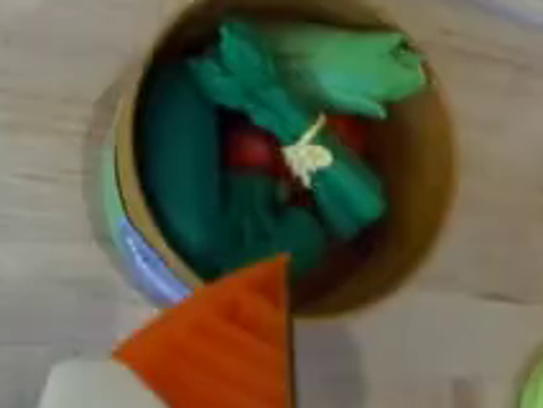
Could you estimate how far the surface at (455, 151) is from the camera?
Measured from the camera, the surface at (455, 151) is 379 millimetres away.
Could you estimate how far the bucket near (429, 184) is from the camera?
Measured from the camera, the bucket near (429, 184) is 389 millimetres away.
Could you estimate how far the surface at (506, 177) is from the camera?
Measured from the camera, the surface at (506, 177) is 508 millimetres away.
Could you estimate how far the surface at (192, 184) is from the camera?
Measured from the camera, the surface at (192, 184) is 353 millimetres away.
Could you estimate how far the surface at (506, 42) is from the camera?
Measured from the camera, the surface at (506, 42) is 525 millimetres away.
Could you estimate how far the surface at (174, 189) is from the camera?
Measured from the camera, the surface at (174, 189) is 350 millimetres away.
